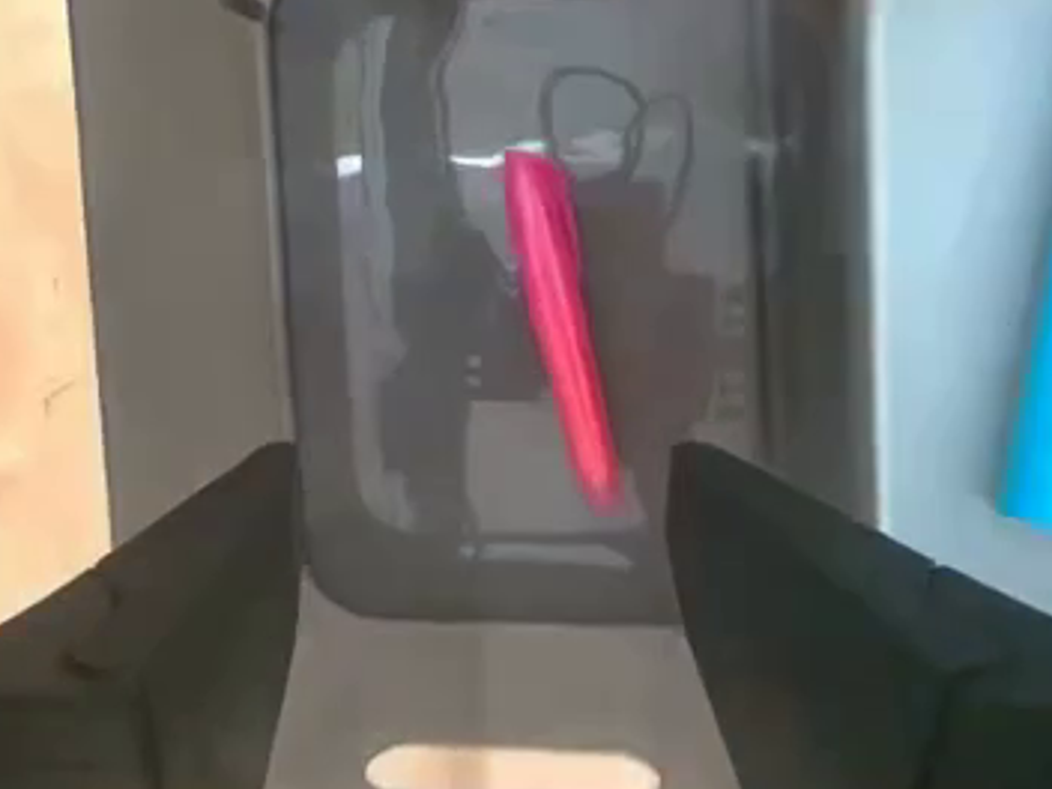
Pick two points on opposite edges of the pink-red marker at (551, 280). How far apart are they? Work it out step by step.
True size ≈ 8.9 cm
Edge pixels: (529, 148), (590, 504)
Size in pixels = √((590 − 529)² + (504 − 148)²) = 361 px
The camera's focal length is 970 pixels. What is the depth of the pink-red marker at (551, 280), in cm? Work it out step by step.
Depth = focal length × true size ÷ size in pixels = 970 × 8.9 ÷ 361 = 23.9 cm
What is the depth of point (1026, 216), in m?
0.214
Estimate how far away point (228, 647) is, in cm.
7.2
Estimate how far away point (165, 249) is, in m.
0.198
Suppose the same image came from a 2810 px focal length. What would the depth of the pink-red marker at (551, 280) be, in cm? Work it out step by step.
Depth = focal length × true size ÷ size in pixels = 2810 × 8.9 ÷ 361 = 69.3 cm
